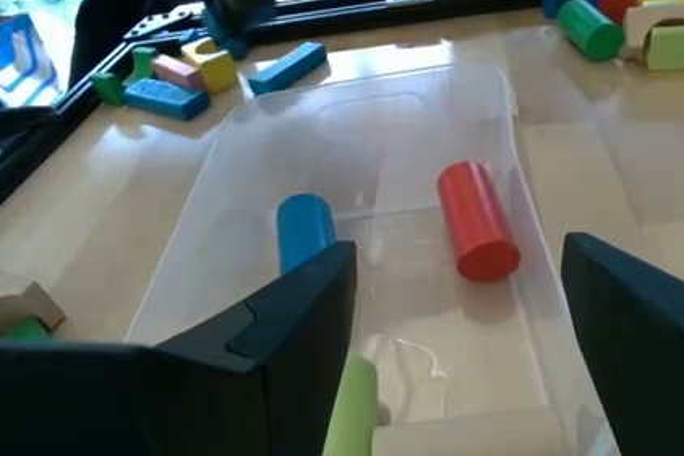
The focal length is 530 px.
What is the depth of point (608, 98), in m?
0.36
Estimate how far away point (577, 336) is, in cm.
9.6
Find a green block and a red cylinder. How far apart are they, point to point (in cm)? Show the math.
Green block: pixel (671, 39), depth ≈ 36.6 cm
Red cylinder: pixel (488, 255), depth ≈ 23.7 cm
Gap in the image plane ≈ 20.0 cm
Depth gap = 36.6 − 23.7 = 12.9 cm
Total distance = √(gap in the image plane² + depth gap²) = √(20.0² + 12.9²) = 23.8 cm
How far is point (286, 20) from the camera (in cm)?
54.7
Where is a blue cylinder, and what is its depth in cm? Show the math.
Location: (303, 211)
Opposite edges: (278, 235), (333, 228)
Size in pixels = √((333 − 278)² + (235 − 228)²) = 55 px
True size ≈ 2.7 cm
Depth = focal length × true size ÷ size in pixels = 530 × 2.7 ÷ 55 = 26.0 cm
